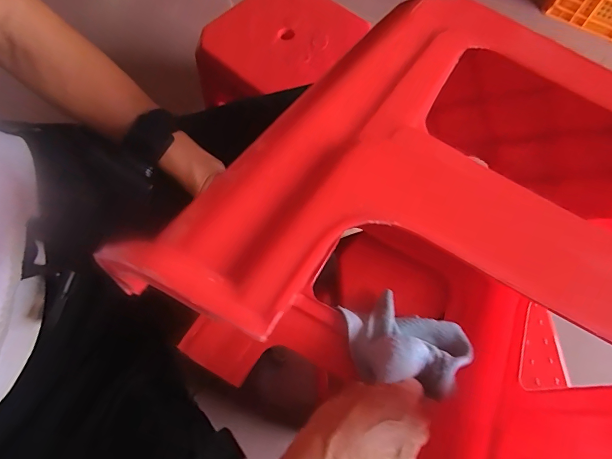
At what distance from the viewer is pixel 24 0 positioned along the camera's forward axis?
290 millimetres

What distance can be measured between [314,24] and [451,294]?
48.3 cm

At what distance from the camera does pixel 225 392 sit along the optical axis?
0.66 metres

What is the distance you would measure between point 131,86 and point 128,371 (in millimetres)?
290

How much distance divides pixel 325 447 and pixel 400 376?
4.08 inches

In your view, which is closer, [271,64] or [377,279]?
[377,279]

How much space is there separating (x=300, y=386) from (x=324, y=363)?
1.046 feet

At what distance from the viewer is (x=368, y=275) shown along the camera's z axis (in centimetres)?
44.6

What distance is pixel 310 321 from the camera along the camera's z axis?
0.40 m

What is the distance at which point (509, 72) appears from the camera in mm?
274

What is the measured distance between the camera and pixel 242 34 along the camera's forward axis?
622mm

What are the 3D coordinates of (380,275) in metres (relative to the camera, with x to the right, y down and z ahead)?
(0.088, 0.055, 0.442)

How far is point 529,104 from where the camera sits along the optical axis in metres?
0.29

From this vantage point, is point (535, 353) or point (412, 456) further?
point (535, 353)

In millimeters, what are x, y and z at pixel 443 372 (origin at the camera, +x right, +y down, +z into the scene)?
(131, 137, 356)

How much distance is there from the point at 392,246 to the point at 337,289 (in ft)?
0.28

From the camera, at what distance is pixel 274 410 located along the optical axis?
64.4 cm

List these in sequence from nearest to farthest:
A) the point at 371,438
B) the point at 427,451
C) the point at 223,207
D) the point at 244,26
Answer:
the point at 223,207 → the point at 371,438 → the point at 427,451 → the point at 244,26

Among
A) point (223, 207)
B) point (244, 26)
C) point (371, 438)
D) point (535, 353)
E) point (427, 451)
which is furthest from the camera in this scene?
point (244, 26)

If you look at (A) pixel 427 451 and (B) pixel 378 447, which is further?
(A) pixel 427 451

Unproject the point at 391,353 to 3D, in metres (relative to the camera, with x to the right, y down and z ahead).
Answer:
(0.079, 0.116, 0.347)

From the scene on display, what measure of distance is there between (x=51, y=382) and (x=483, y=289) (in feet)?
1.47

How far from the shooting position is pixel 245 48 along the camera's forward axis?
2.050 ft
